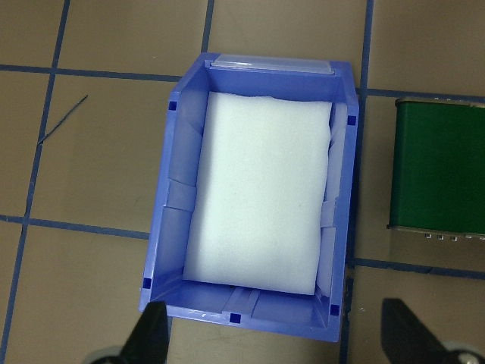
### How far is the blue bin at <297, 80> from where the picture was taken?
about 45.8 cm

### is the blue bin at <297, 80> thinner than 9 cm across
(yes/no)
no

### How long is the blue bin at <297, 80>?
about 33.2 cm

